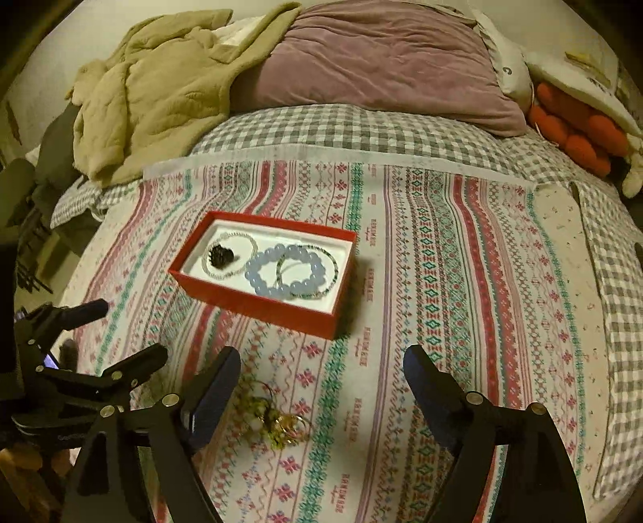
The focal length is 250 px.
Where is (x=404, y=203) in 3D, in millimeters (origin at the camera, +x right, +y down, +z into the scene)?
(115, -111, 322)

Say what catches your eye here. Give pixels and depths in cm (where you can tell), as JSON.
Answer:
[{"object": "chunky blue bead bracelet", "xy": [281, 272]}, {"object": "mauve pillow", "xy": [382, 60]}, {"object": "grey-and-white checked sheet", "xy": [362, 129], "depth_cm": 38.3}, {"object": "red box", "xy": [257, 306], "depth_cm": 21.7}, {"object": "crumpled tan quilted jacket", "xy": [153, 89]}]

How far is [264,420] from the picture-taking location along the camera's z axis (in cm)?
19.5

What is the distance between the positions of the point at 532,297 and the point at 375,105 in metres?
0.52

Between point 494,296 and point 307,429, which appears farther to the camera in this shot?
point 494,296

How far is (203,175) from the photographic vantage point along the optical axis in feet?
1.24

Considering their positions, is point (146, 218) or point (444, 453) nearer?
point (444, 453)

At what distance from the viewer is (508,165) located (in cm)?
34.6

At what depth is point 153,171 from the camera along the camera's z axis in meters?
0.39

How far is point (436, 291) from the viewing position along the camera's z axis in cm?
25.0

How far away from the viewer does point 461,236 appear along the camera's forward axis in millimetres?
284

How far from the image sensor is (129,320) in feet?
0.84

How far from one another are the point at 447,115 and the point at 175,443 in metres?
0.71

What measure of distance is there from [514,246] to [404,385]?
25.1 centimetres

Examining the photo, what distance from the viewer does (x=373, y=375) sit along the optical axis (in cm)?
20.9

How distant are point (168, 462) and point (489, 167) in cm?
52.5

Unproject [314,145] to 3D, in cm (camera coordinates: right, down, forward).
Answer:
(-1.2, -22.3, 36.0)

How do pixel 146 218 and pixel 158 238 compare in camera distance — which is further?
pixel 146 218
